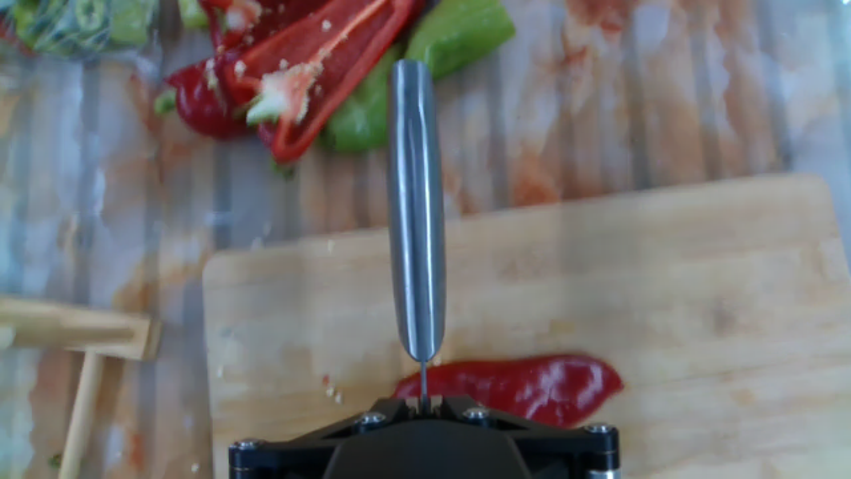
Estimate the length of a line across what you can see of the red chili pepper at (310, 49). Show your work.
Physical size ~ 4.6 cm
Edge pixels: (285, 29), (355, 86)
Size in pixels = sqrt((355 - 285)**2 + (86 - 29)**2) = 90 px
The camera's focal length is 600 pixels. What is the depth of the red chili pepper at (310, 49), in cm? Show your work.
Distance = focal length * physical size / size in pixels = 600 * 4.6 / 90 = 30.7 cm
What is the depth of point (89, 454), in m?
0.328
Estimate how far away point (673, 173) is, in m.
0.340
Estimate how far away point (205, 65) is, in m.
0.310
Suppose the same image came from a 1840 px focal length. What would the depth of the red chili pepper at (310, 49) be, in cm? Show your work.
Distance = focal length * physical size / size in pixels = 1840 * 4.6 / 90 = 94.0 cm
